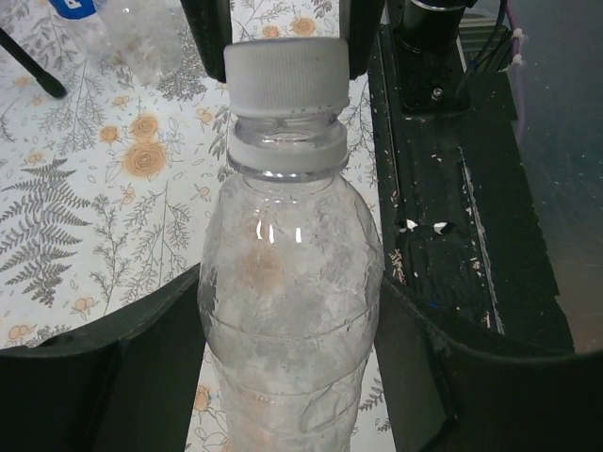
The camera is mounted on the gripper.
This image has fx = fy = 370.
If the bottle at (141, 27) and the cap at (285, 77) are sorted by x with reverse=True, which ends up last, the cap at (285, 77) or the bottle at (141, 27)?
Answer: the bottle
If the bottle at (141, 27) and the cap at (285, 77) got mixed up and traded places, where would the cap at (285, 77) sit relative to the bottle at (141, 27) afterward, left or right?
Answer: left
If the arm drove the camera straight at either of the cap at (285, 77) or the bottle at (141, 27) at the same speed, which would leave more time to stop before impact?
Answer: the bottle
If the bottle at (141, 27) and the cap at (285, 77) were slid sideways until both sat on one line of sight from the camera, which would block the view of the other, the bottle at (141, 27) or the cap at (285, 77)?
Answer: the cap
